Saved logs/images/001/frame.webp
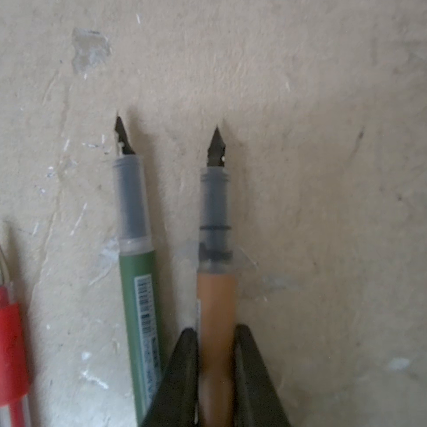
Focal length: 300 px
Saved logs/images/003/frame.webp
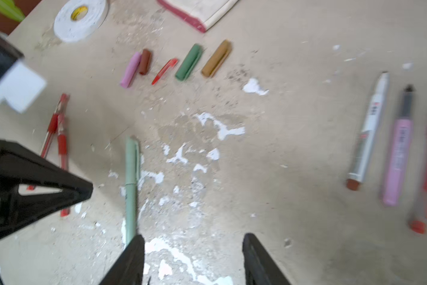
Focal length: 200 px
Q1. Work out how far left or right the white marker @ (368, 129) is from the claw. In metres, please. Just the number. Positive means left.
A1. -0.177

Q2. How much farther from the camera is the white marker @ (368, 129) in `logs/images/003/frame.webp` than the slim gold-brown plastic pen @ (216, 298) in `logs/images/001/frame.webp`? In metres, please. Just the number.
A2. 0.120

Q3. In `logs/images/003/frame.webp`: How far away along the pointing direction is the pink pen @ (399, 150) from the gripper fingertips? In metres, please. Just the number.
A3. 0.101

